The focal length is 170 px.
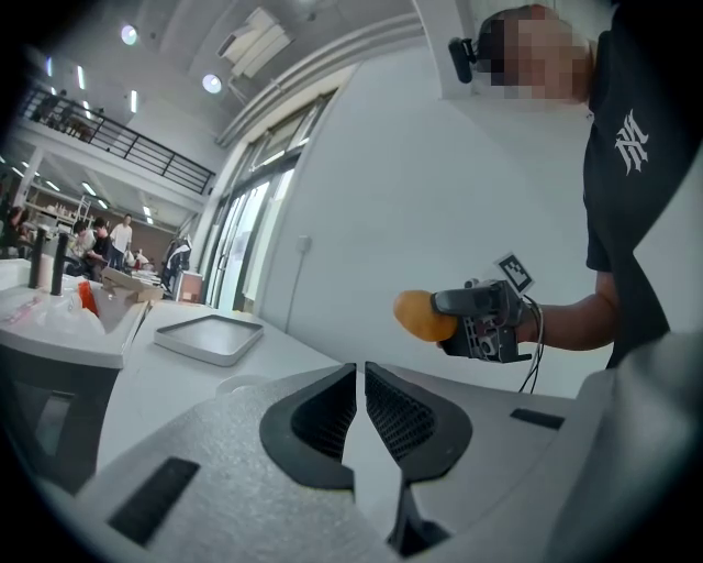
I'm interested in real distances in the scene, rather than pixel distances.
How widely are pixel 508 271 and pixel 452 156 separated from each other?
31.34 inches

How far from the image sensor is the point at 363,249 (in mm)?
773

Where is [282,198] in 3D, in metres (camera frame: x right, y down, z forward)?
(-0.556, -0.644, 1.149)

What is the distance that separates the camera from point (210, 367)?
300 millimetres

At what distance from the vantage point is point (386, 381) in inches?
3.34

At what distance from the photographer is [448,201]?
2.033 feet

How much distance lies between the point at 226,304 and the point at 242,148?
438.8 centimetres

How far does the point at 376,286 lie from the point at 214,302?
2730 millimetres

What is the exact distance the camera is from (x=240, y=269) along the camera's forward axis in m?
1.82

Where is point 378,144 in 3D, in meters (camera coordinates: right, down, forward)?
(0.149, -0.861, 0.864)

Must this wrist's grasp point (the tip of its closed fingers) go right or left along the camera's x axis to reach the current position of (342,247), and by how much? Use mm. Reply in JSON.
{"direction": "left", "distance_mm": 72}

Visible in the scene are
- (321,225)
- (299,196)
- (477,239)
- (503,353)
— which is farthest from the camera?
(299,196)

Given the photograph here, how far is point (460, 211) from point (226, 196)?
4348 millimetres

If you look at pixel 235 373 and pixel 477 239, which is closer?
pixel 235 373

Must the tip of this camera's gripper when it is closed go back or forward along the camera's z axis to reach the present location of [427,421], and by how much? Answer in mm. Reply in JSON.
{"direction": "back", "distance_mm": 56}

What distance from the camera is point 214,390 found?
0.776 ft

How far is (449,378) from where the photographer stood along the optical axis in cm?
49.5

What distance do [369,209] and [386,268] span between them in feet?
1.08

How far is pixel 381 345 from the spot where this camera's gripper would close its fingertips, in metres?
0.58

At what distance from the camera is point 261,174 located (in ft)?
7.19

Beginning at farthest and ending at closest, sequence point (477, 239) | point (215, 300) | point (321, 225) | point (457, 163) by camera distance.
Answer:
point (215, 300) → point (321, 225) → point (457, 163) → point (477, 239)

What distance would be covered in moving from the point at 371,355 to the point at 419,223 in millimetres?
595

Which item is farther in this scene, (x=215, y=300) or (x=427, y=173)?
(x=215, y=300)

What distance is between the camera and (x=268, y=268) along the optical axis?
1073 mm

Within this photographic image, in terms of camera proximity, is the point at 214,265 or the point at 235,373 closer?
the point at 235,373

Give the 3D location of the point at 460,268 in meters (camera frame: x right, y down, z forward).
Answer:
(0.399, -0.048, 0.561)

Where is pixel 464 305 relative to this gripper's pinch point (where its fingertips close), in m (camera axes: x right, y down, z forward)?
(0.121, -0.026, 0.064)
